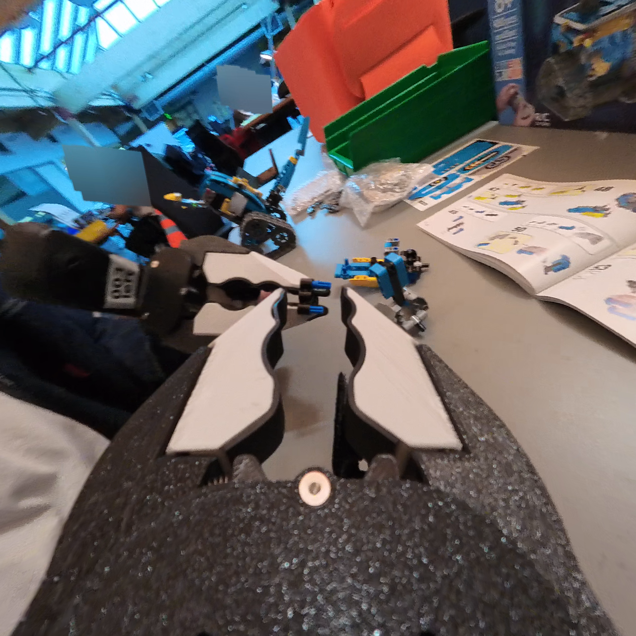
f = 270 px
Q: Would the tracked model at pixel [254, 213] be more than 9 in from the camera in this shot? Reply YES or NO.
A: YES.
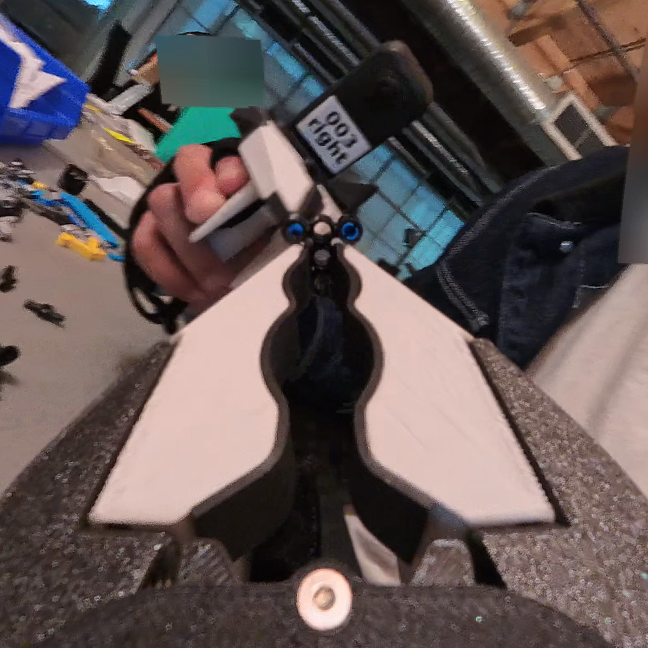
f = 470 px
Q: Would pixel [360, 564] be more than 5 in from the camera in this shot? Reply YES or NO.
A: YES.
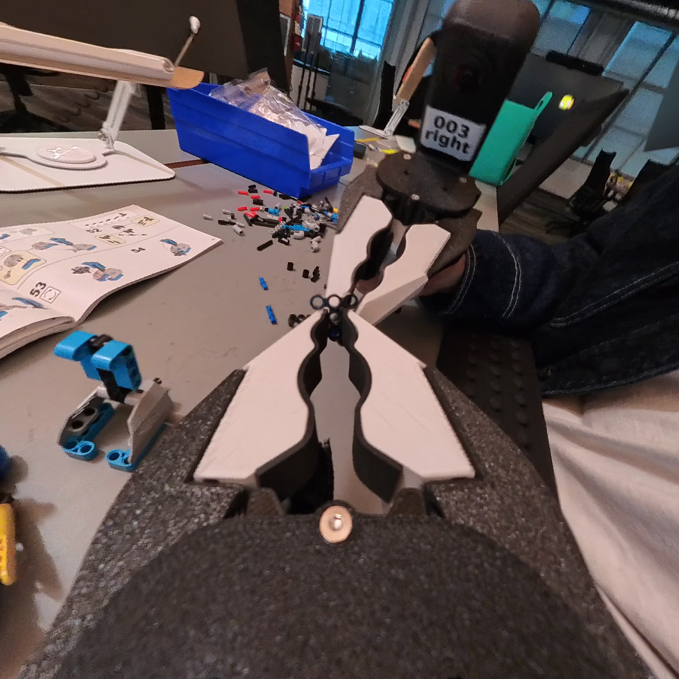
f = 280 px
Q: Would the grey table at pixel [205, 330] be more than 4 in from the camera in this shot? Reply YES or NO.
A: YES.
